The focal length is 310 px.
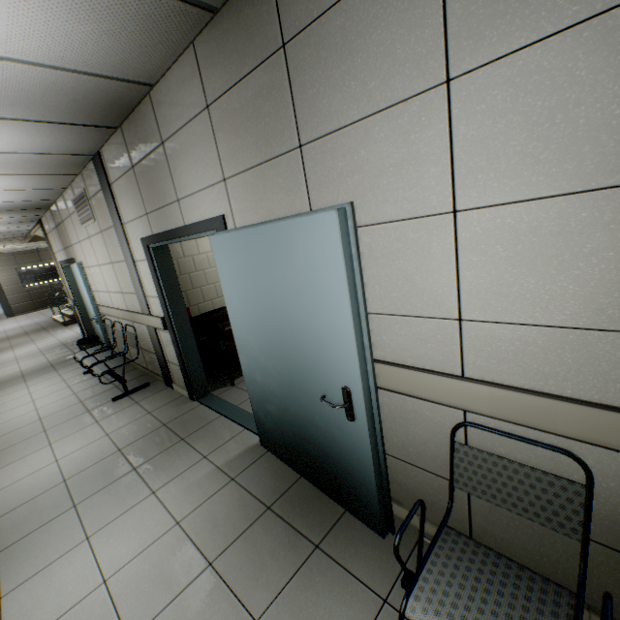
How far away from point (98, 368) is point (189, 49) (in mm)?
4442

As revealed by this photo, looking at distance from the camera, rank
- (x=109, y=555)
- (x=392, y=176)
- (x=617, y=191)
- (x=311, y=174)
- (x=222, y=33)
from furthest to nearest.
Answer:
(x=109, y=555), (x=222, y=33), (x=311, y=174), (x=392, y=176), (x=617, y=191)

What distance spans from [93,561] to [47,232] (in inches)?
333

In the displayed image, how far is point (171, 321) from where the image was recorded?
390cm

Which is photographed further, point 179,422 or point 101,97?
point 179,422

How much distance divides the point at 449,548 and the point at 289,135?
2.28 m

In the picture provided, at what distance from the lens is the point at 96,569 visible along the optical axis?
2131 millimetres

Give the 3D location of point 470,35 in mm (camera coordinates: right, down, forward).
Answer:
(573, -981, 1107)

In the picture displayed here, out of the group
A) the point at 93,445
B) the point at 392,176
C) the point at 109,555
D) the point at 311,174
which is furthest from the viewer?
the point at 93,445

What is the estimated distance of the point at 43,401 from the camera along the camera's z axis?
5051mm

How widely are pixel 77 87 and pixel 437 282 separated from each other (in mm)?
2973

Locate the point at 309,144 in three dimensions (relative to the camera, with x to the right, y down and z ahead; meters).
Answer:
(0.00, -0.91, 1.71)

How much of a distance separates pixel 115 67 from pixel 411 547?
377cm

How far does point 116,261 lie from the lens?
4.71m

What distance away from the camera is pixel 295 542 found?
6.79 feet

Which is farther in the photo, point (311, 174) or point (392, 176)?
point (311, 174)

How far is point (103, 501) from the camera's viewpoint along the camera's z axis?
272 cm

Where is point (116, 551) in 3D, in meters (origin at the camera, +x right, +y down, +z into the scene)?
(-1.39, 1.74, 2.23)

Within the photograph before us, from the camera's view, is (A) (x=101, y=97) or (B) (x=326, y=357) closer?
(B) (x=326, y=357)

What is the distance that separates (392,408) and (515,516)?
0.76 m

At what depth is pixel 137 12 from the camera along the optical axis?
1.73 metres

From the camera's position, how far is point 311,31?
1505mm

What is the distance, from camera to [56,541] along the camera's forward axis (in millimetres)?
2406
